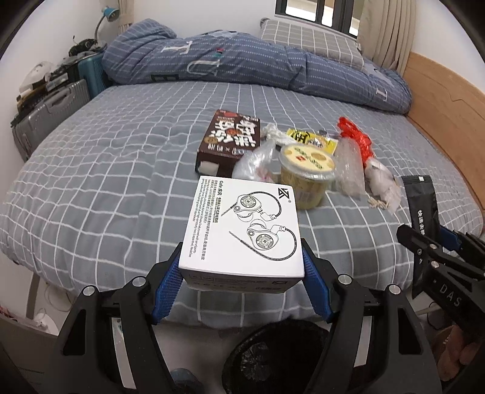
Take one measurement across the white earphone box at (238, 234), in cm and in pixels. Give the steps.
Real span ≈ 6.7 cm
Endpoints: (185, 232), (299, 237)
Span in pixels = sqrt((299 - 185)^2 + (237 - 232)^2) = 114 px
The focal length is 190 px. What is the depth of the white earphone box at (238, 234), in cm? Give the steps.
Depth = focal length * real span / span in pixels = 190 * 6.7 / 114 = 11.2 cm
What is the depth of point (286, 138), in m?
0.35
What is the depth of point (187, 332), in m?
0.51
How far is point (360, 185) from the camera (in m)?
0.27
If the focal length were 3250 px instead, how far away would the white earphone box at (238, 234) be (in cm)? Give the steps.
Depth = focal length * real span / span in pixels = 3250 * 6.7 / 114 = 191.0 cm
